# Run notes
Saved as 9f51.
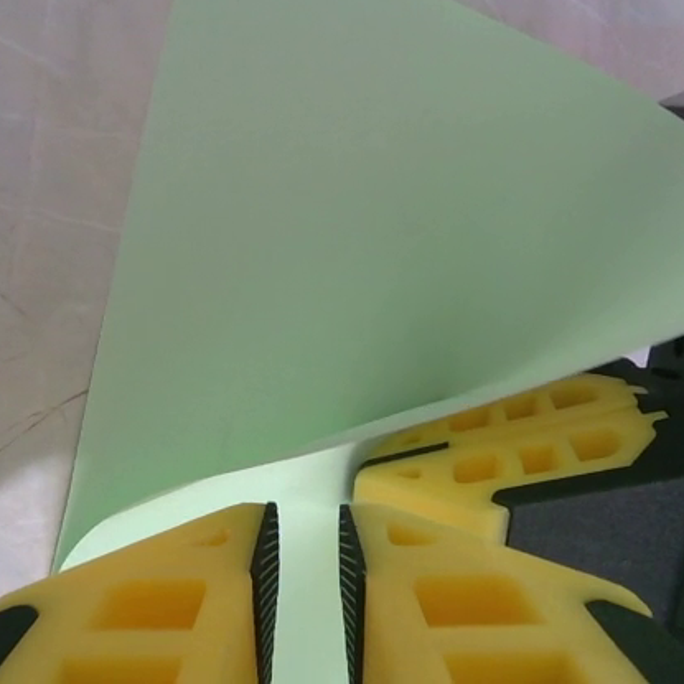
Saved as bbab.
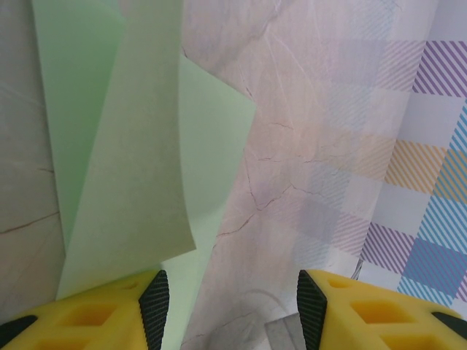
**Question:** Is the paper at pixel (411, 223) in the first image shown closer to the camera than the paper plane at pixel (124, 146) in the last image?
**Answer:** No

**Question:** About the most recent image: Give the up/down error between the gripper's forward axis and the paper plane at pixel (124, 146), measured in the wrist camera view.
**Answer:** Up: 1.9 in

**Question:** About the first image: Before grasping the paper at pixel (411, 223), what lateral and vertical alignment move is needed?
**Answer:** Right: 0.8 in / up: 1.2 in

